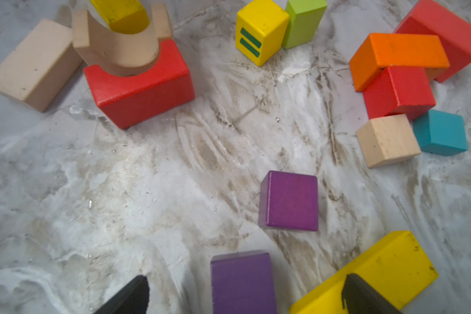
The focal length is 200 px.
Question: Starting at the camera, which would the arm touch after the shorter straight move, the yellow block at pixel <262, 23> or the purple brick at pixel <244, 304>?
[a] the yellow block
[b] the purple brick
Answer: [b] the purple brick

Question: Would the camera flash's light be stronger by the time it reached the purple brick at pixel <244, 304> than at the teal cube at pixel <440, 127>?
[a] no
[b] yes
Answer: [b] yes

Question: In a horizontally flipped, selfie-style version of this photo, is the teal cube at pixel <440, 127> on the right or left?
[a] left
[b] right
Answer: [a] left

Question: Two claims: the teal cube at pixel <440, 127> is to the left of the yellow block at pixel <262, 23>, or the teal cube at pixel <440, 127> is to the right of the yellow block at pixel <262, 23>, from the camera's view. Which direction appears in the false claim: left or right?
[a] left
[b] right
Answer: [a] left

